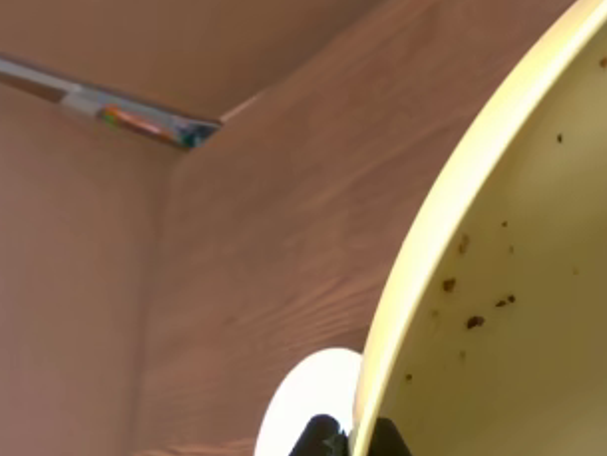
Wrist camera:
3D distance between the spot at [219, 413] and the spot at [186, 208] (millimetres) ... 298
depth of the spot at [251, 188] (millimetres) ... 699
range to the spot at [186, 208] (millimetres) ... 835
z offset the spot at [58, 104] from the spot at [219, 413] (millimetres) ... 216
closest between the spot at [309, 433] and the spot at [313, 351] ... spot at [309, 433]
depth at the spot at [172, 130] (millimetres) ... 886
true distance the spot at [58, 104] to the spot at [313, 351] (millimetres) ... 518
